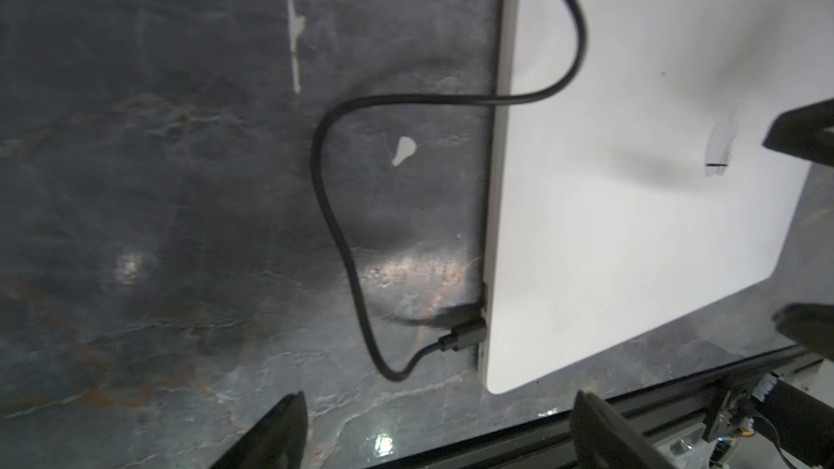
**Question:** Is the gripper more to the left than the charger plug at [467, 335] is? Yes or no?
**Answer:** yes

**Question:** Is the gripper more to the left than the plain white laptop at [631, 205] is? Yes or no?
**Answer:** yes

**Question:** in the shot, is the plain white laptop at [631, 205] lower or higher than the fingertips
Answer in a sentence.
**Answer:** In the shot, the plain white laptop at [631, 205] appears higher than the fingertips.

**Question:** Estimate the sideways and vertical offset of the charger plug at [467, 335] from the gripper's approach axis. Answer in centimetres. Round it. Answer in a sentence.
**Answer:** The alignment correction needed for the charger plug at [467, 335] in the gripper frame is 1 centimetre to the right and 2 centimetres down.

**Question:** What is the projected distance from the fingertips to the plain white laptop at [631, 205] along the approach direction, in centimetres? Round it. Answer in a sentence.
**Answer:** The fingertips would come level with the plain white laptop at [631, 205] after a forward move of 9 centimetres.

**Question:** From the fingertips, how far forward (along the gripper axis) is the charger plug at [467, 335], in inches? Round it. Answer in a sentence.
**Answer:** The fingertips would come level with the charger plug at [467, 335] after a forward move of 2 inches.

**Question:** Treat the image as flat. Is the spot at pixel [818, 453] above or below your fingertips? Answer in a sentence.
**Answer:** The spot at pixel [818, 453] appears below the fingertips in the image.

